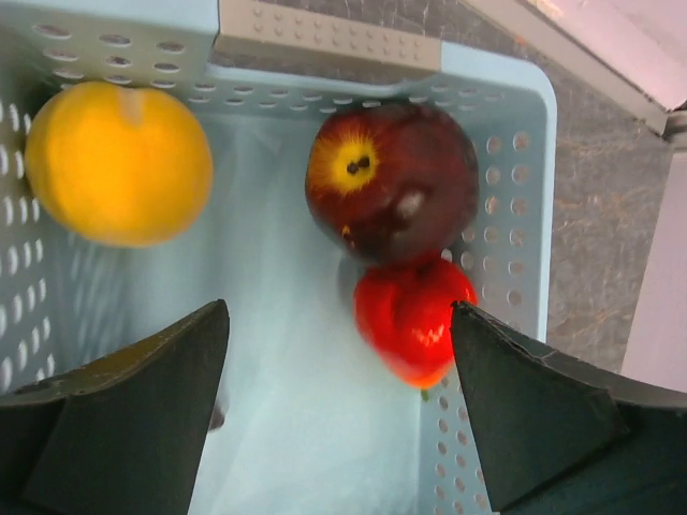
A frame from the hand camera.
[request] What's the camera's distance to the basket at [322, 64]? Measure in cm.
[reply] It's 14.5 centimeters away.
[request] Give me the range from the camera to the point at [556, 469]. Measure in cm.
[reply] It's 7.6 centimeters away.
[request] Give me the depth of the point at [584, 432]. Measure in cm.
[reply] Its depth is about 6.7 centimeters.
